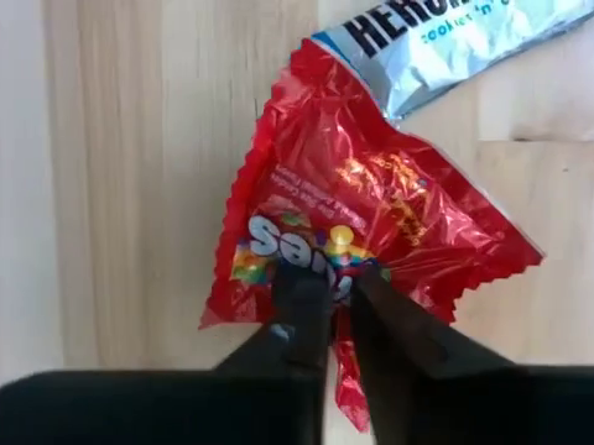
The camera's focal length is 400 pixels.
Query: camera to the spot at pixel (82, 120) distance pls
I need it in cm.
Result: 10.3 centimetres
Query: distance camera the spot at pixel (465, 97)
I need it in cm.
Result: 10.6 centimetres
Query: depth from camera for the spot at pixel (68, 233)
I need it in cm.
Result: 10.3 centimetres
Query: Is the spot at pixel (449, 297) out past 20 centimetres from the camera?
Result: No
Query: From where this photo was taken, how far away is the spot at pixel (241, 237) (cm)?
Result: 9.6 centimetres
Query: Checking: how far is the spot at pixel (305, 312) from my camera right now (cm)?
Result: 7.7 centimetres
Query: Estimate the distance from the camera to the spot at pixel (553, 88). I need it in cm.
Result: 10.7 centimetres
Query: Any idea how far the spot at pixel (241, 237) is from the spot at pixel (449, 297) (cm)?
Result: 5.1 centimetres
